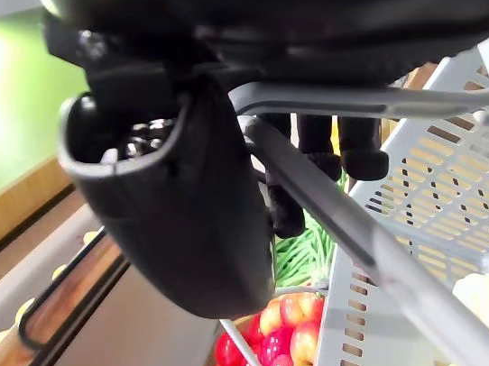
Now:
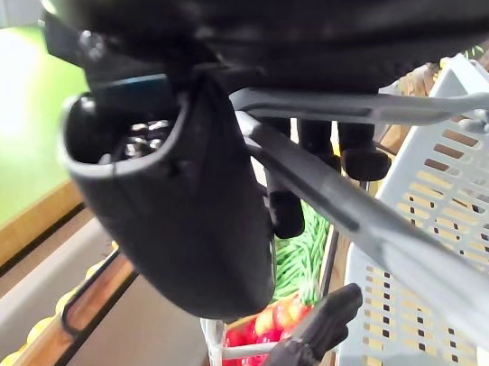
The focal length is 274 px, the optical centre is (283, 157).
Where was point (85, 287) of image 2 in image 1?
[47, 291]
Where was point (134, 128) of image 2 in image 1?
moved
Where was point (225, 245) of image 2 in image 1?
on the gripper
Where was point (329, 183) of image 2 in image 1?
moved
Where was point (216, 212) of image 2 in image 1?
on the gripper
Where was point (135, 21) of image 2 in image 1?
on the gripper
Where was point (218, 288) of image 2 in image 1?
on the gripper
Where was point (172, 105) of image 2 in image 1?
on the gripper
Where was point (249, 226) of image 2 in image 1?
on the gripper
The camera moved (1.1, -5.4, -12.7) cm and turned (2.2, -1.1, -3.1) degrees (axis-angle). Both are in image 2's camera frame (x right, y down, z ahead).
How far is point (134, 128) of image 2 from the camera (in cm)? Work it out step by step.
In image 1: it moved, so can't triangulate
Depth by eye ≈ 5.8 cm
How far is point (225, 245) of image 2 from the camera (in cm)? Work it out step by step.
In image 1: it moves with the camera, so can't triangulate
Depth by eye ≈ 6.9 cm
